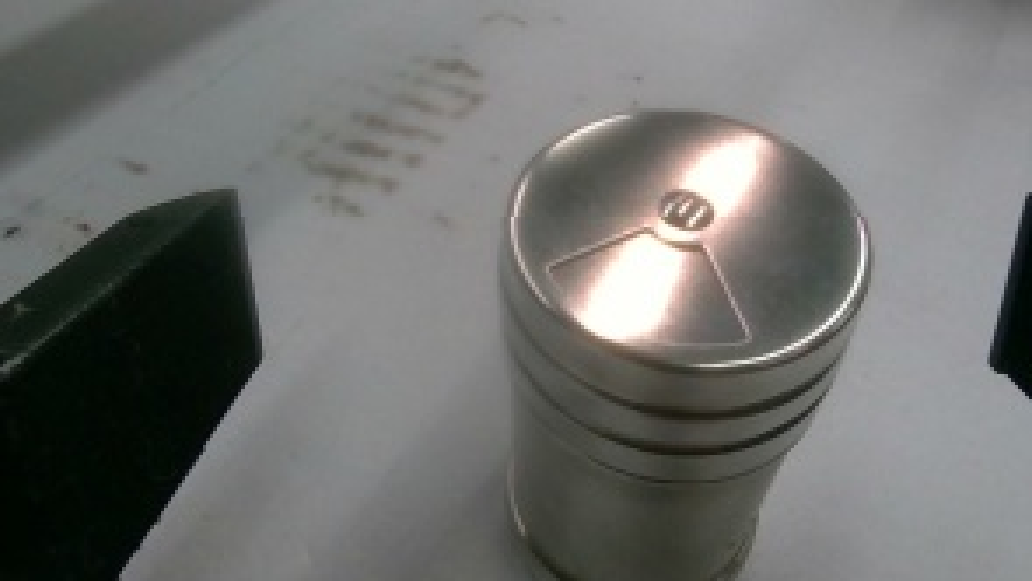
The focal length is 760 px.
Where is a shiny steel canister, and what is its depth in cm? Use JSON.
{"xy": [687, 253], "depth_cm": 8.1}
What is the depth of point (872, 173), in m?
0.21
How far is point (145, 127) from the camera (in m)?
0.21
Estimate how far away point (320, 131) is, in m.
0.21
